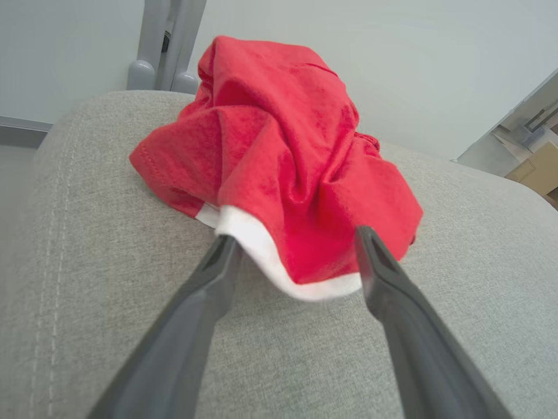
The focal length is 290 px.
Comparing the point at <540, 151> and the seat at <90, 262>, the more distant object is the point at <540, 151>.
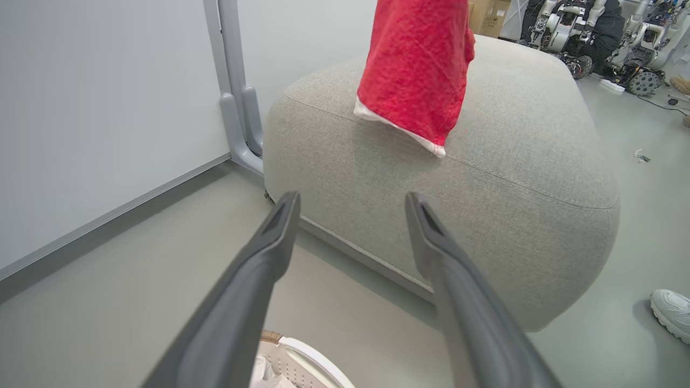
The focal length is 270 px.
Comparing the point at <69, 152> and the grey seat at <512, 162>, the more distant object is the point at <69, 152>.
